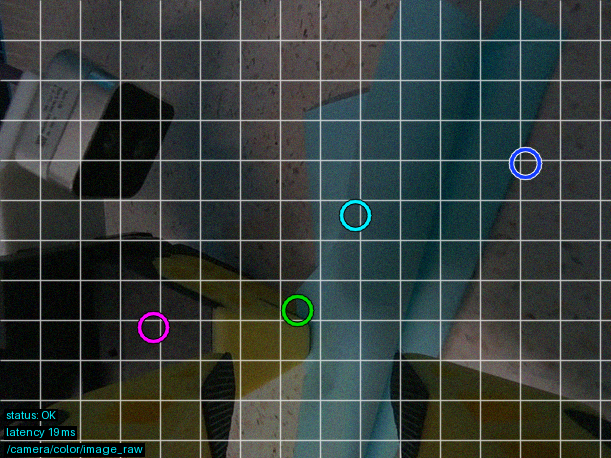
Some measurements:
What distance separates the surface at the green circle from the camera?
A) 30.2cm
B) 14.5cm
B
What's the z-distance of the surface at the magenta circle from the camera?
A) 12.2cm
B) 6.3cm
A
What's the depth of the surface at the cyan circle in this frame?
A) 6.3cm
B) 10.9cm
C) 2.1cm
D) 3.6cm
B
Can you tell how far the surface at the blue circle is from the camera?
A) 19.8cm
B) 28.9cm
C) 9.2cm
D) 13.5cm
C
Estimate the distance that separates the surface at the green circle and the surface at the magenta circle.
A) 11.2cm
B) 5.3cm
B
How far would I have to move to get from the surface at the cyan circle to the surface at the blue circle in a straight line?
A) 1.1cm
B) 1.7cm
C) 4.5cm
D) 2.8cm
C
